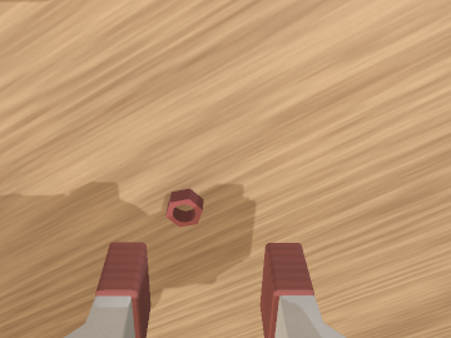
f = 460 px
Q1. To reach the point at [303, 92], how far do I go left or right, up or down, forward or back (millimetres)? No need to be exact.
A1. Right 33 millimetres, up 42 millimetres and forward 42 millimetres.

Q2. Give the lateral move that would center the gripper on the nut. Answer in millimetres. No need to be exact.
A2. Left 9 millimetres.

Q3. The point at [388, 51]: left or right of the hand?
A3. Right.

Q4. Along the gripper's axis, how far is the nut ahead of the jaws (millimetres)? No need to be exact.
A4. Approximately 44 millimetres.

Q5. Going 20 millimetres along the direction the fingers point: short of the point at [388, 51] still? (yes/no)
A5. Yes.

